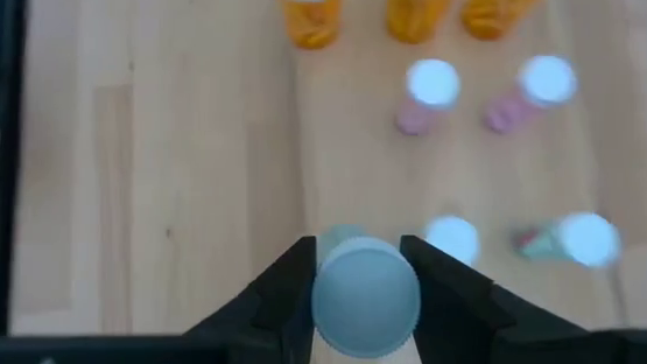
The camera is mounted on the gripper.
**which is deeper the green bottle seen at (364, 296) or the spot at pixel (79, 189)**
The spot at pixel (79, 189)

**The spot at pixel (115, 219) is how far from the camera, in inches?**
11.9 in

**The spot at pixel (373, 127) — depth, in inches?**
10.3 in

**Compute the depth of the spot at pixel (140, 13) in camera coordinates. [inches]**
13.2 in

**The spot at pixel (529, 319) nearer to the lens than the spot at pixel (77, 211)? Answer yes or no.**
Yes

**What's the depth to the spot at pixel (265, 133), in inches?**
12.2 in

